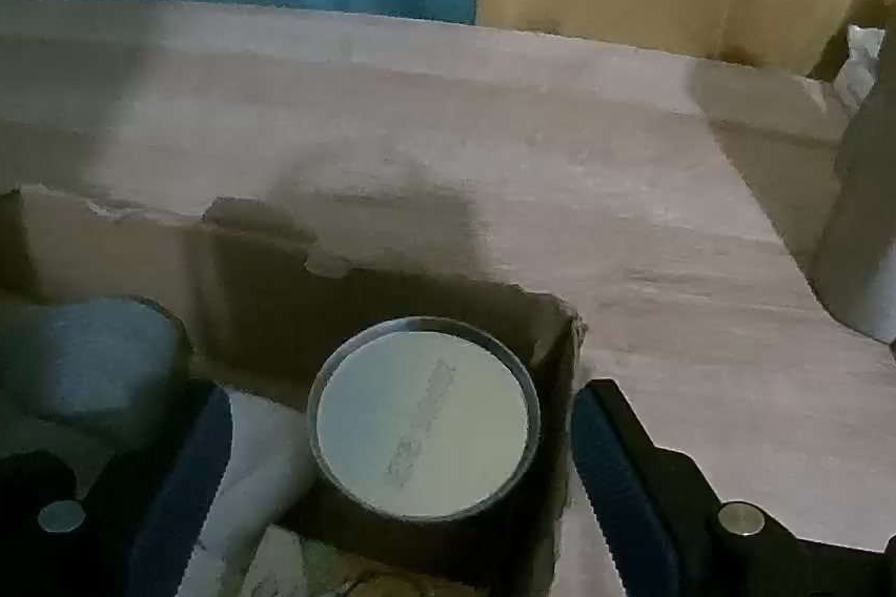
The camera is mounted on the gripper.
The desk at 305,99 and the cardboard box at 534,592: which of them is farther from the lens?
the desk
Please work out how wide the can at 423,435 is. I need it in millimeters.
54 millimeters
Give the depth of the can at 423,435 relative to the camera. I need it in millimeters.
142 millimeters
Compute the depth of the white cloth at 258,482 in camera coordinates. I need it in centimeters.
16.7 centimeters
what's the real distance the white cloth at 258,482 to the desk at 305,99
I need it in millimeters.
236 millimeters
